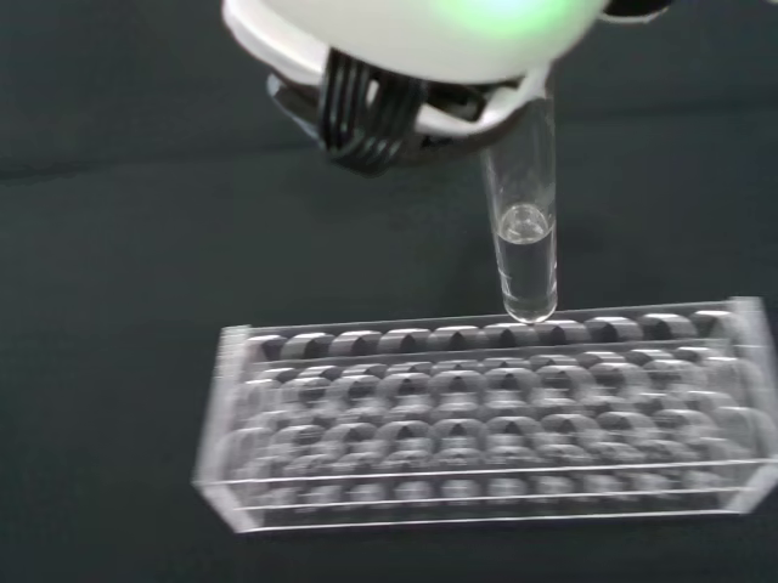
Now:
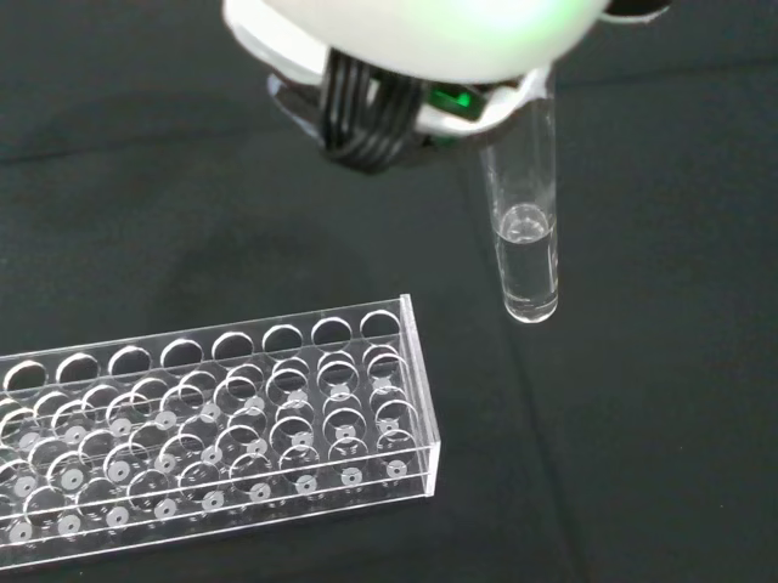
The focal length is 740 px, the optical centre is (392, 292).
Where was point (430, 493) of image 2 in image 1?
[747, 511]
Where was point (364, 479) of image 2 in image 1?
[674, 486]
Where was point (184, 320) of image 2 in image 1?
[474, 305]
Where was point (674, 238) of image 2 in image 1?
out of view
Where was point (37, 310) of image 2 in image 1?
[336, 285]
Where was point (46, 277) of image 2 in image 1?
[343, 255]
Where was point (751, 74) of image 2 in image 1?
out of view
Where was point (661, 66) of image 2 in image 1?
out of view
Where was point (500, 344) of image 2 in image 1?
out of view
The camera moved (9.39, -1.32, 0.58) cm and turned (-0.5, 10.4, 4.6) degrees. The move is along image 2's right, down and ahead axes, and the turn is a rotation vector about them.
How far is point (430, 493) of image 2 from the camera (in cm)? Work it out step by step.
Match in image 1: (747, 511)
Lens distortion: small
Without the rotation = (747, 511) rotated by (0.5, -10.4, -4.6) degrees = (608, 468)
Parallax in x = 608 - 430 = 178 px
Pixels from centre = 608 - 392 = 216 px
Depth = (focal length * move right - pixels from centre * move ahead) / parallax = (740 * 9.39 - 216 * 0.58) / 178 = (6948.6 - 125.28) / 178 = 6823.32 / 178 = 38.3 cm
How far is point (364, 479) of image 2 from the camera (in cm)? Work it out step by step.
Match in image 1: (674, 486)
Lens distortion: small
Without the rotation = (674, 486) rotated by (0.5, -10.4, -4.6) degrees = (542, 453)
Parallax in x = 542 - 364 = 178 px
Pixels from centre = 542 - 392 = 150 px
Depth = (focal length * move right - pixels from centre * move ahead) / parallax = (740 * 9.39 - 150 * 0.58) / 178 = (6948.6 - 87) / 178 = 6861.6 / 178 = 38.5 cm
